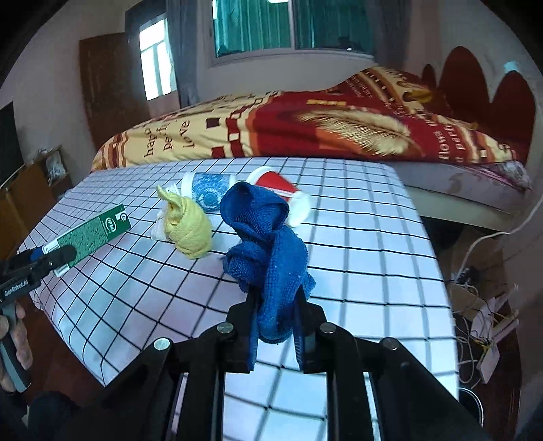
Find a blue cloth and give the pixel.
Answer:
[267,244]

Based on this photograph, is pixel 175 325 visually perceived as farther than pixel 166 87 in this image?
No

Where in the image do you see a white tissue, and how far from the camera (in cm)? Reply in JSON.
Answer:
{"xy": [157, 231], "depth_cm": 28.6}

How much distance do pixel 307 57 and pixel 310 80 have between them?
245mm

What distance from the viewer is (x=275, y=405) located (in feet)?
0.40

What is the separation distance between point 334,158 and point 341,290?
1.229ft

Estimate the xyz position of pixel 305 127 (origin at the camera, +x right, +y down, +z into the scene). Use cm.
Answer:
(8.1, -26.8, 47.0)

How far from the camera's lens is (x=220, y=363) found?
0.06 metres

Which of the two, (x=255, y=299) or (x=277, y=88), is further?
(x=277, y=88)

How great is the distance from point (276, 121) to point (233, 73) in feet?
5.51

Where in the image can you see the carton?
[91, 233]

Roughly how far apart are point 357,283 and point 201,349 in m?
0.18

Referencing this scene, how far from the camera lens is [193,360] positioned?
0.190ft

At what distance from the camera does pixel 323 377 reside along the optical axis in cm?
13.8

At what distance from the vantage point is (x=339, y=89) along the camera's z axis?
4.158 ft

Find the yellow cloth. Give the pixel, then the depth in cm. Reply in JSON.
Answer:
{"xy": [190, 227], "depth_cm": 23.6}

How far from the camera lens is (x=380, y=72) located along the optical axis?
3.182 feet

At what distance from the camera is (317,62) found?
1.34 meters

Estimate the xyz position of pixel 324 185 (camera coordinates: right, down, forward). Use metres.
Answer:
(0.094, -0.091, 0.370)

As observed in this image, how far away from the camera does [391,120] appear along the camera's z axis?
17.15 inches

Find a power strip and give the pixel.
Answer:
[488, 364]

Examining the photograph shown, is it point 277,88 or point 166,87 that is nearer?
point 277,88
